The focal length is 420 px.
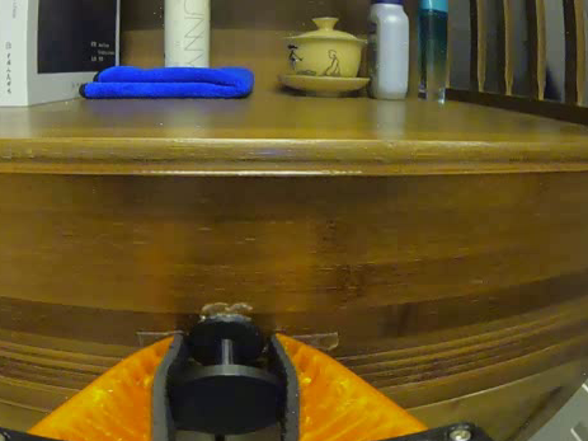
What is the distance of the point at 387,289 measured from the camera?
0.157 metres

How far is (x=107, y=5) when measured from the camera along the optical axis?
12.82 inches

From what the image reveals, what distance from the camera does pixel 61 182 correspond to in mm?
124

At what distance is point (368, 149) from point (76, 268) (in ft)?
0.379

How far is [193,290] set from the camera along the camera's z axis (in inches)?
5.77

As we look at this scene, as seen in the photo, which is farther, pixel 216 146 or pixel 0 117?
pixel 0 117

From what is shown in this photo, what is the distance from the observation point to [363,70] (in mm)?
381

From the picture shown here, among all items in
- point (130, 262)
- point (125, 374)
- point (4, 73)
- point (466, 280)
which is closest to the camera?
point (125, 374)

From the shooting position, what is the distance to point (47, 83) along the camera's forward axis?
25.9cm

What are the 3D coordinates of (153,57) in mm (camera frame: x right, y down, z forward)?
(-161, -216, 428)

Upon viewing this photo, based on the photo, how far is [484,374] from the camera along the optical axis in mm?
189

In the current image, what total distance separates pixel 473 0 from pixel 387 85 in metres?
0.166

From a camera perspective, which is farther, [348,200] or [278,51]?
[278,51]

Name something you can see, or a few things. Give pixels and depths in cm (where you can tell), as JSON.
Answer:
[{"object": "yellow lidded cup", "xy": [325, 48], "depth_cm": 33.6}, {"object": "white pump bottle", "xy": [187, 0], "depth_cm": 31.6}, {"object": "folded blue cloth", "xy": [168, 81], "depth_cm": 30.6}, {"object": "teal bottle", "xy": [433, 38], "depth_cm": 37.7}, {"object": "black knob", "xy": [224, 392], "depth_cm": 11.8}, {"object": "desk", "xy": [216, 134]}]

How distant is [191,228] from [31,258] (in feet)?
0.213

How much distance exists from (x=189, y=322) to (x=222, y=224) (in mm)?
49

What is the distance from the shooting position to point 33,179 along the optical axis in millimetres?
122

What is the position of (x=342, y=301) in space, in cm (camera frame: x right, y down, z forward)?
(1.9, 3.6, 15.7)
